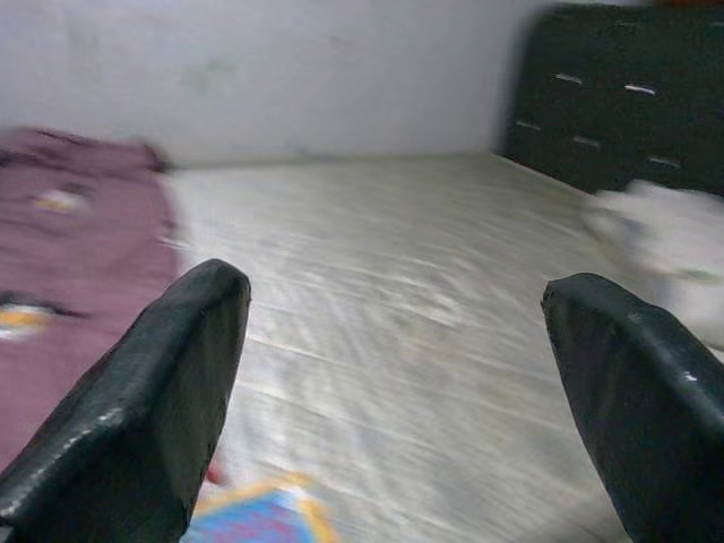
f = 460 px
(1) What is the range offset of the spot at pixel (222, 506) behind the spot at pixel (704, 386)?
Solution: 40.3 centimeters.
(2) Estimate the true distance between the book located at (265, 516) and the spot at pixel (484, 492).
Solution: 24.3 centimeters.
(3) Find the distance between the book located at (265, 516) and the camera.
Solution: 46.0 centimeters.
(4) how far is the spot at pixel (427, 274) from the spot at pixel (222, 506) in real life
Solution: 57.5 centimeters.
